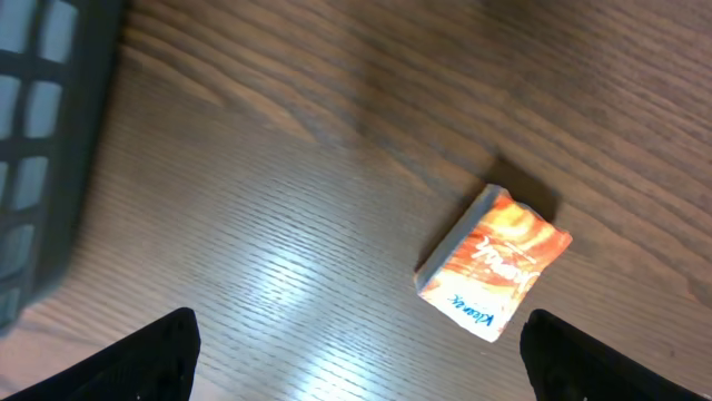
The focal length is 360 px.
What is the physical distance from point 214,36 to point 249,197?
0.10 m

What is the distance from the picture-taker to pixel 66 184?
199mm

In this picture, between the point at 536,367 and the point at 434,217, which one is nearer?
the point at 536,367

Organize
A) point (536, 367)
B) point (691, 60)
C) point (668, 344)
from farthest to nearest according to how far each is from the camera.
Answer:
point (668, 344), point (691, 60), point (536, 367)

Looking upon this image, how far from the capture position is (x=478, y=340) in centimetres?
23.0

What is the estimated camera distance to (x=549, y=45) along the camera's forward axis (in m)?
0.20

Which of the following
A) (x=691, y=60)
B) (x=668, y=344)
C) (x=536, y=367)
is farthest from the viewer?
(x=668, y=344)

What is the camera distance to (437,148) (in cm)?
21.1

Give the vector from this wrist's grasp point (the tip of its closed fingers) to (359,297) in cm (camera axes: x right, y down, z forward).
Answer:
(0.1, 2.8, 13.4)

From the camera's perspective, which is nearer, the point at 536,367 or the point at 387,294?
the point at 536,367

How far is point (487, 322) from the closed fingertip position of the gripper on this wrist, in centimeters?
12.8

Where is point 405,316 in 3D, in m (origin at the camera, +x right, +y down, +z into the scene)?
(0.030, 0.074, 0.230)

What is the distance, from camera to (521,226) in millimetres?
183

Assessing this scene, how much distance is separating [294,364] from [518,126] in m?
0.20

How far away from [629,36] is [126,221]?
31.5 centimetres

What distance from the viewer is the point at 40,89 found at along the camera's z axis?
0.16 m

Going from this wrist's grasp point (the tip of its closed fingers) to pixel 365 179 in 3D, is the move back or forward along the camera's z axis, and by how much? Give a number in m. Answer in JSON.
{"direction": "forward", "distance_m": 0.121}

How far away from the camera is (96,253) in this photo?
0.761 ft

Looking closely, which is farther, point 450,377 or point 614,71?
point 450,377

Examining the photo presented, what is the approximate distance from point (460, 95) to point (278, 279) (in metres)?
0.16

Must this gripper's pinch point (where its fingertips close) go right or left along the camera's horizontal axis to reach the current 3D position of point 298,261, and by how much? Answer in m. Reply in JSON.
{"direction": "left", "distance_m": 0.037}

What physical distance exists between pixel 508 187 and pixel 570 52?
8.1 centimetres

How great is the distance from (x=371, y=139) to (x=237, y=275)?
0.394ft

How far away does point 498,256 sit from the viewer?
0.605 feet

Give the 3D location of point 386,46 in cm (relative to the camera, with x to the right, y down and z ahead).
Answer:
(1.6, -8.7, 20.3)

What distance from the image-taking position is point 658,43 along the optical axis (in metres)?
0.20

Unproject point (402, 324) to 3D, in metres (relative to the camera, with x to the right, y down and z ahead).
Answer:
(0.028, 0.079, 0.231)
